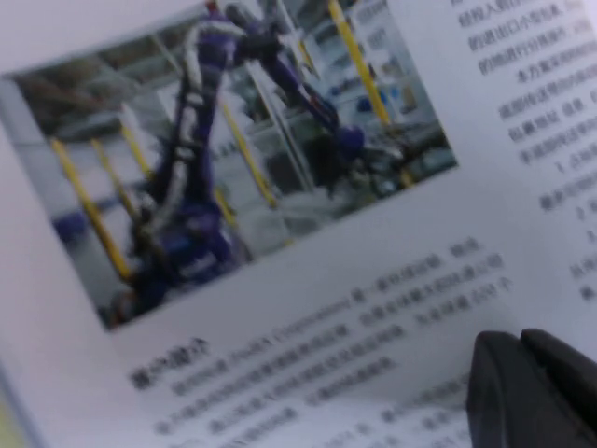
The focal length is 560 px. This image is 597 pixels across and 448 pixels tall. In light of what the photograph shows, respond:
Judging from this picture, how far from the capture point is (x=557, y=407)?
0.266ft

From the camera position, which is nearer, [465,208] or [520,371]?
[520,371]

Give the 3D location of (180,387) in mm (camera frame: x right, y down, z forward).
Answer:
(-22, 29, 107)

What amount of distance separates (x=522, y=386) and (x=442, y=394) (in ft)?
0.09

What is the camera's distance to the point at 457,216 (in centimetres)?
11.3

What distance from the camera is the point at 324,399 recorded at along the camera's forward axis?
0.358 feet

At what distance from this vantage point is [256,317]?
109 millimetres

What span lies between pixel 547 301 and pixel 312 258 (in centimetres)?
4.9

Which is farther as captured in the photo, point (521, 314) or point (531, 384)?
point (521, 314)

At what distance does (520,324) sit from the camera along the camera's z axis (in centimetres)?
11.4

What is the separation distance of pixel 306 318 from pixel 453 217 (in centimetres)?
3.6

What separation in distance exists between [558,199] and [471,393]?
4.3 centimetres

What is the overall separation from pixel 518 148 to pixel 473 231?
2.0cm

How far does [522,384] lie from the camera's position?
0.09 metres

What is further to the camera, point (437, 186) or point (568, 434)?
point (437, 186)

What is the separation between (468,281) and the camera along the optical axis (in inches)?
4.46

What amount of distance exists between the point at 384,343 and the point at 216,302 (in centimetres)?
3.4

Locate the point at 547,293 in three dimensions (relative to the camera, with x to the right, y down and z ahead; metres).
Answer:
(0.051, 0.012, 0.115)

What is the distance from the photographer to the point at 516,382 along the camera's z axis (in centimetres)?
8.9

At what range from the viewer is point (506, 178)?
0.12 m

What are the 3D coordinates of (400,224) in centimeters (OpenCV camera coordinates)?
(2.1, -0.2, 11.2)
